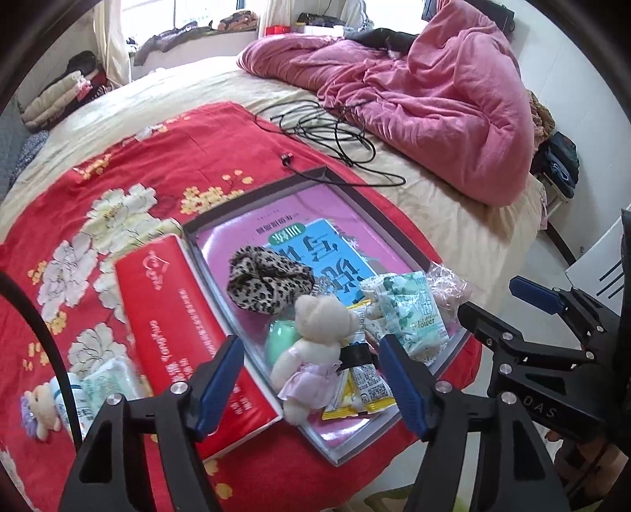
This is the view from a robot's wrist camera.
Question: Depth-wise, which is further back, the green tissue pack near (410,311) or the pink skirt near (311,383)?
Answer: The green tissue pack

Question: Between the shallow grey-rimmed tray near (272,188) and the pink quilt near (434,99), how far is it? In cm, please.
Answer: About 39.6 cm

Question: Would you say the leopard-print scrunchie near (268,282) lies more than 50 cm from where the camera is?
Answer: No

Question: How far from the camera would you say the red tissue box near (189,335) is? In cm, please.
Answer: About 14.8 cm

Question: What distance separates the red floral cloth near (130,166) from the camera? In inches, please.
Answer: About 13.5 in

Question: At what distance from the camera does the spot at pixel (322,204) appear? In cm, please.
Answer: About 33.1 cm

